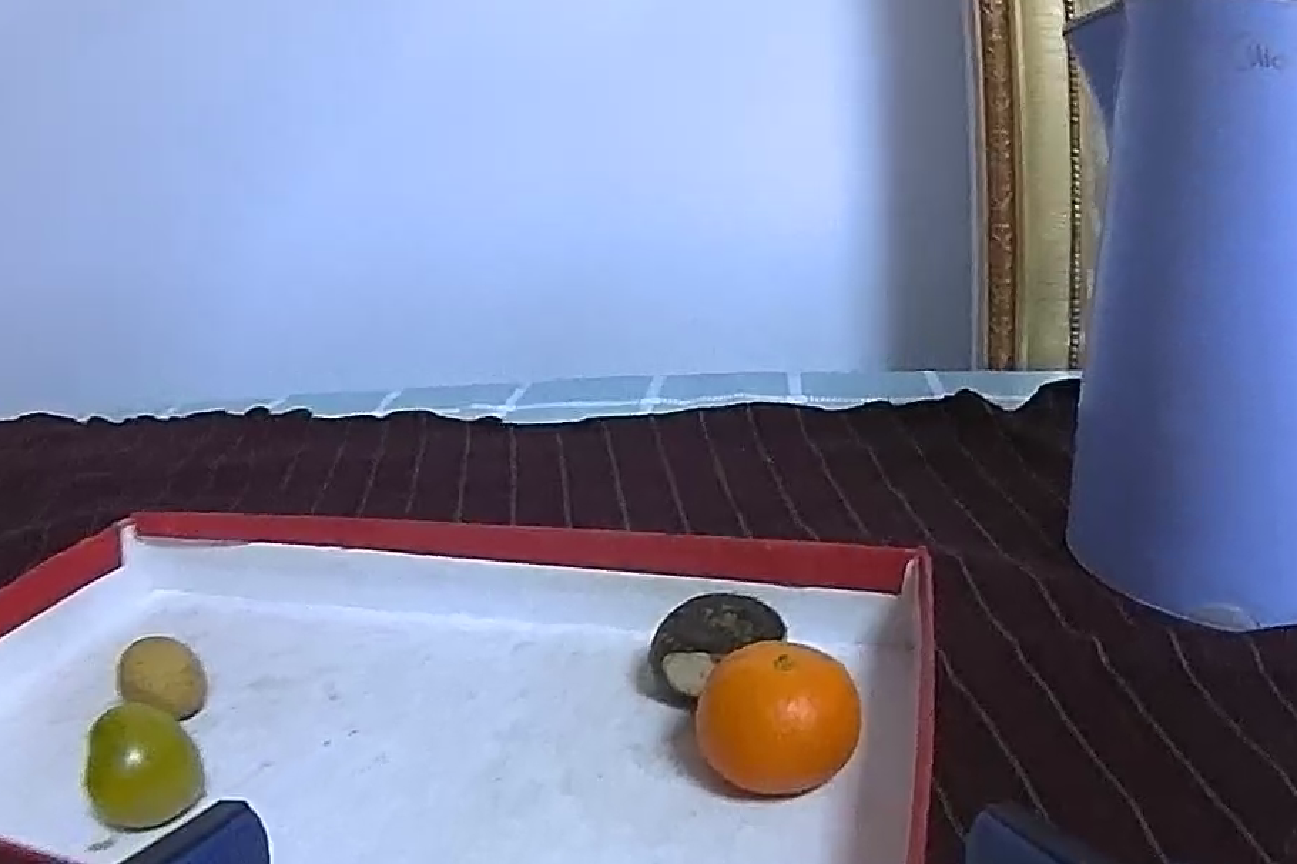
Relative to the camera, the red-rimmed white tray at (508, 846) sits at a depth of 25.9 centimeters.
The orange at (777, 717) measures 4.3 centimeters across.
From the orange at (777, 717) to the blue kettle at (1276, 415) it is 20.7 centimeters.
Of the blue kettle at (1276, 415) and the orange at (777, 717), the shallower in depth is the orange.
